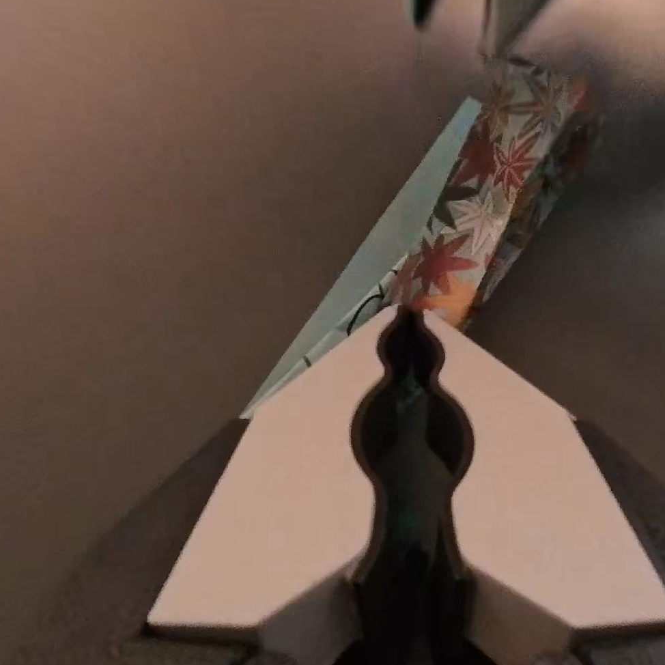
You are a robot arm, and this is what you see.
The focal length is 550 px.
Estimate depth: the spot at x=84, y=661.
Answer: 6.3 centimetres
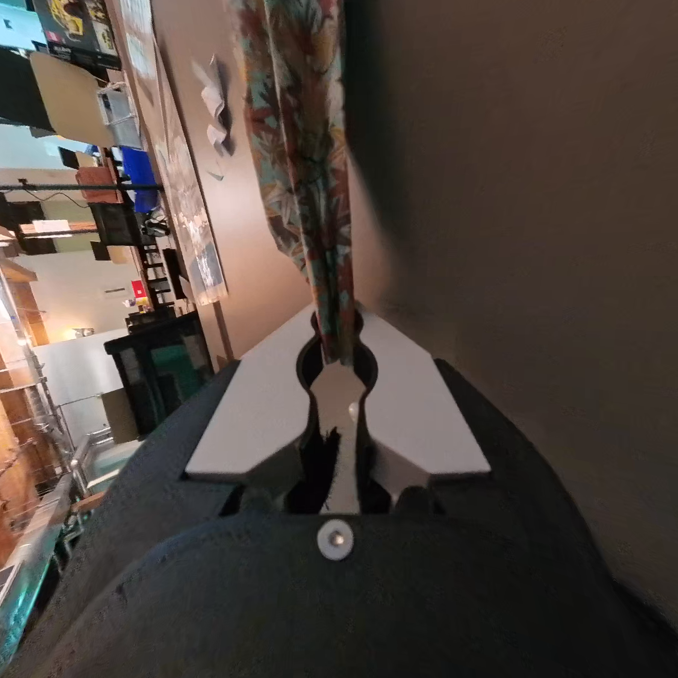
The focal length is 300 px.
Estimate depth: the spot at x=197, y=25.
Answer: 23.6 centimetres
